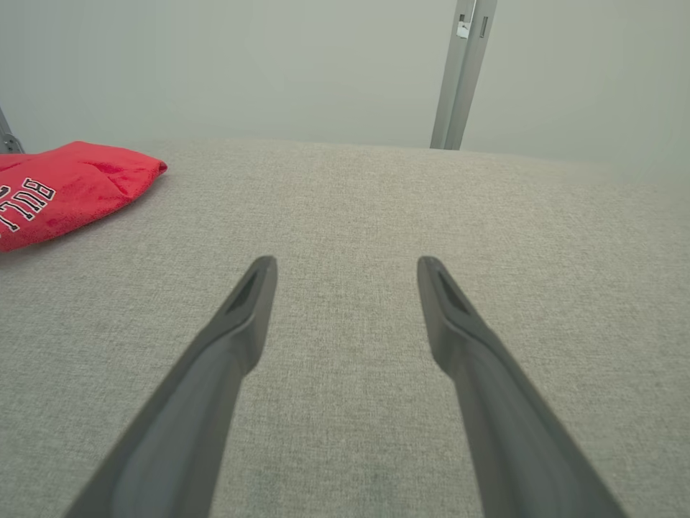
Prompt: Is the separation between the spot at (x=31, y=210) and the camera under 0.5 metres? Reply YES or NO.
Response: YES

Prompt: Is the spot at (x=612, y=204) more remote from the camera than the spot at (x=655, y=352)? Reply YES or NO.
Response: YES

Prompt: Camera-to-spot at (x=342, y=304) range in meters? No need to be exact.
Response: approx. 0.23 metres

Prompt: Looking at this photo, what's the depth of the spot at (x=302, y=380) in meters? No need to be exact.
Response: approx. 0.19 metres

Prompt: Does the spot at (x=673, y=347) fall at a range of less than 0.1 metres from the camera? Reply YES or NO.
Response: NO

Prompt: What's the camera depth reading for the spot at (x=17, y=307) in meters? No need to be exact.
Response: approx. 0.21 metres

Prompt: Please determine how far apart the spot at (x=673, y=347) and the spot at (x=17, y=307) are. Give it in meters. No need to be exact.
Response: approx. 0.41 metres

